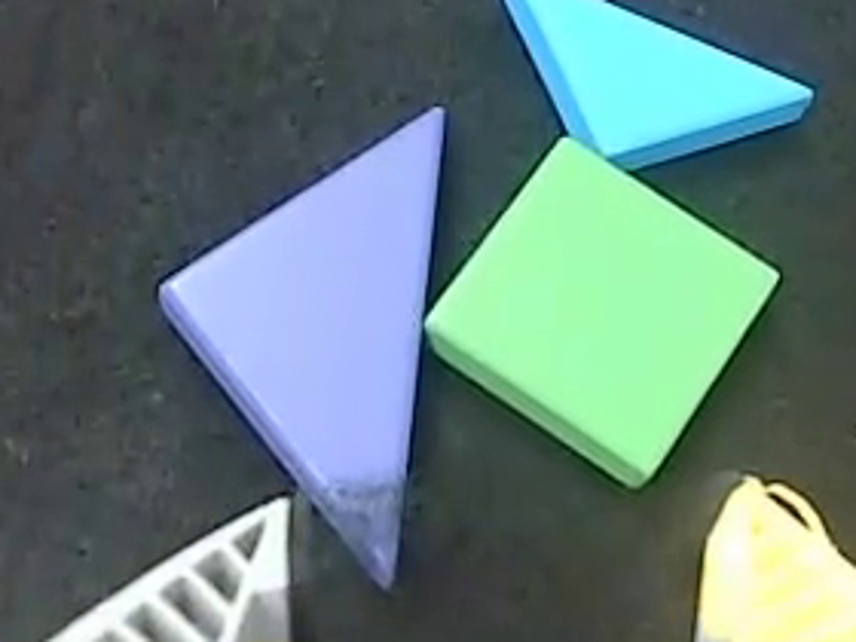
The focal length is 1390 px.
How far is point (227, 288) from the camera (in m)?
0.177
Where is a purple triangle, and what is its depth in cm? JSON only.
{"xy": [319, 319], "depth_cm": 17.6}
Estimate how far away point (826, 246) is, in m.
0.196
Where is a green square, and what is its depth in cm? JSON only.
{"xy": [603, 301], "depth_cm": 18.0}
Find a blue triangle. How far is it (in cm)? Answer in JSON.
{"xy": [646, 71], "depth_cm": 19.5}
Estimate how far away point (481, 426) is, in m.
0.182
